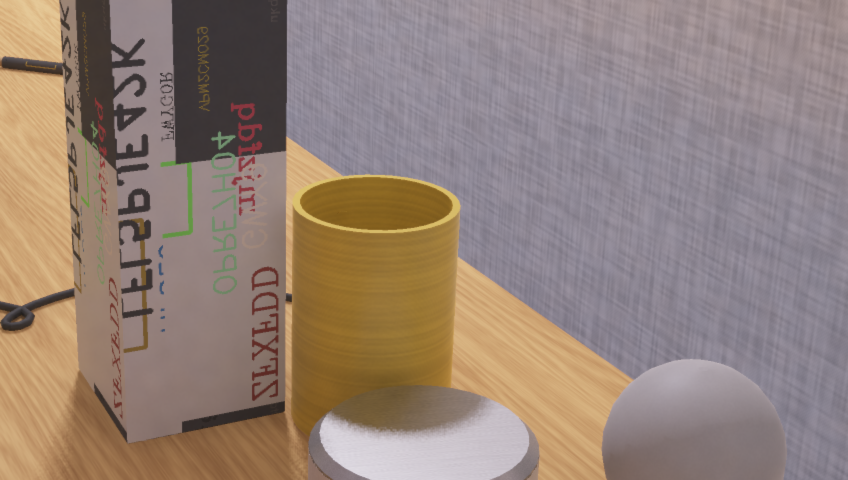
Q: Determine whether the point at [283, 75] or the point at [481, 55] is closer to the camera.
A: The point at [283, 75].
Q: Guess how far the pen at pixel [31, 65] is from the lens.
A: 1.092 m.
Q: Estimate how far from the lens the mug at pixel [370, 289] is.
A: 0.568 m.
Q: Which has the larger distance to the camera, the point at [199, 149] or the point at [445, 42]?
A: The point at [445, 42].
Q: Let me know the depth of the point at [351, 96].
A: 1.392 m.
Q: Roughly how far is the mug at pixel [370, 289] from the pen at pixel [31, 65] in the actual scene?
A: 0.609 m.
Q: Which one is more distant from the lens: the point at [783, 265] or the point at [42, 1]?
A: The point at [42, 1].
Q: What's the length of the vector from the point at [783, 265] to the point at [351, 96]?
A: 0.596 m.
